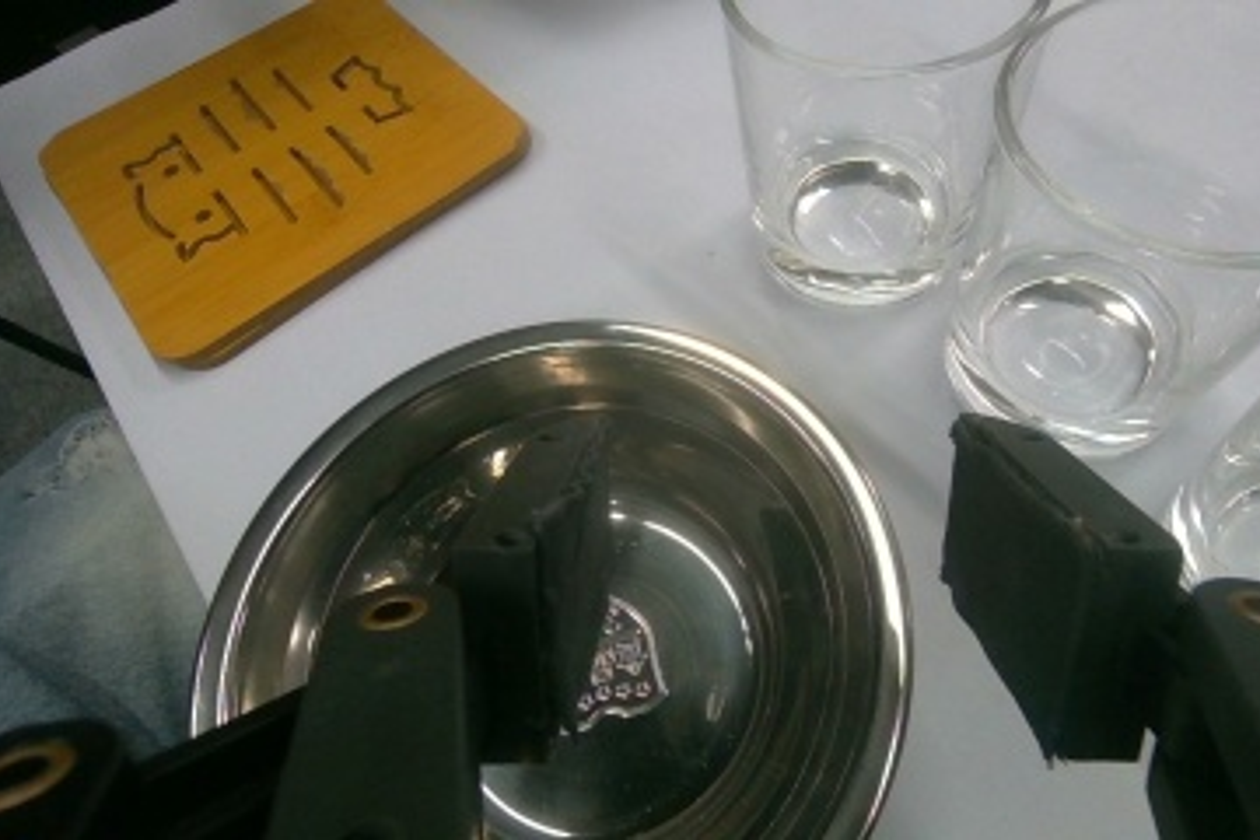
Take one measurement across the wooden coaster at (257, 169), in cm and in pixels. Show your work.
Actual span ≈ 14.0 cm
Edge pixels: (106, 270), (438, 49)
Span in pixels = sqrt((438 - 106)^2 + (270 - 49)^2) = 399 px
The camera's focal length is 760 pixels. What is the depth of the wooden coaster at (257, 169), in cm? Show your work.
Depth = focal length * actual span / span in pixels = 760 * 14.0 / 399 = 26.7 cm
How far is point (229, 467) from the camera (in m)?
0.220
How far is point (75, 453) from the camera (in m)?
0.290
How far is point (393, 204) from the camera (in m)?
0.255
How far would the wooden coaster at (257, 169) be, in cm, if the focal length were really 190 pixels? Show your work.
Depth = focal length * actual span / span in pixels = 190 * 14.0 / 399 = 6.7 cm
